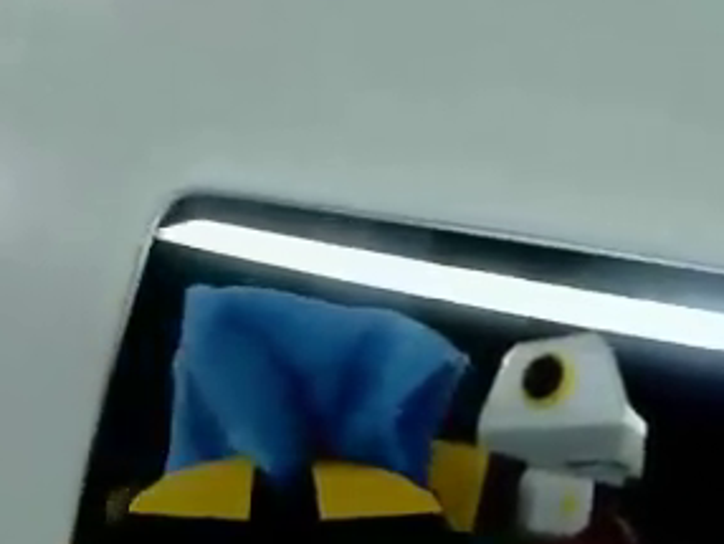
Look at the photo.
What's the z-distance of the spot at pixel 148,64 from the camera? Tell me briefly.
It's about 7.7 inches away.
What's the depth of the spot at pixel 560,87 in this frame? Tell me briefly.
Maybe 5.4 inches.
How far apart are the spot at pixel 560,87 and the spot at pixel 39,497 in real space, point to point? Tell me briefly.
My estimate is 9.1 inches.
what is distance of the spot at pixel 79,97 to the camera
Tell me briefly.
8.2 inches.
